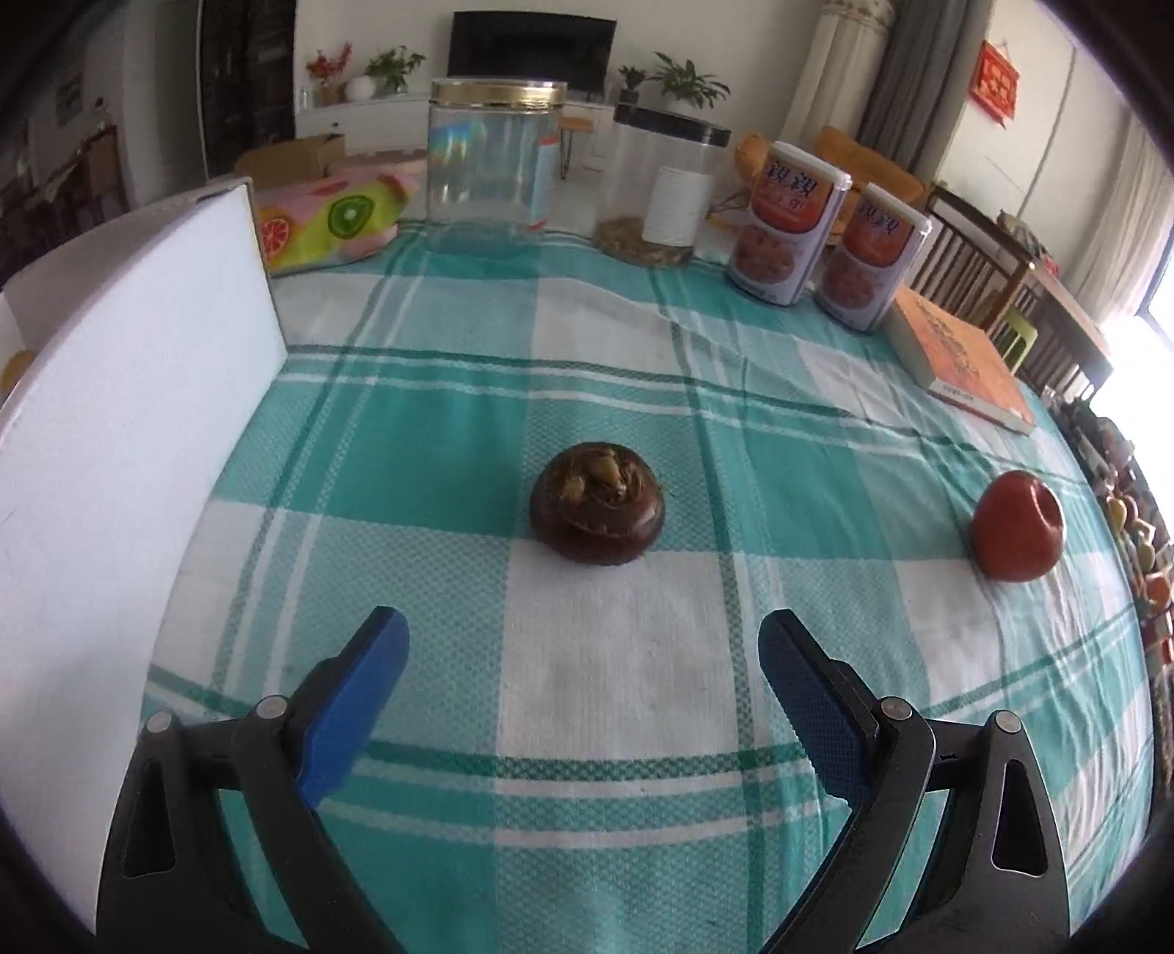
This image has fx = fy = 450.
Question: Which direction, right or left, would you tug the orange book to get it nearer the middle of the image?
Answer: left

Question: A tight bounding box around the gold-lidded jar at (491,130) must grow to also include the orange book. Which side edge has to be pushed outward, the right or left one?
Answer: right

Question: Would the dark brown round fruit at (596,501) need a longer hook than the orange book to pull it in to the camera?
Answer: no

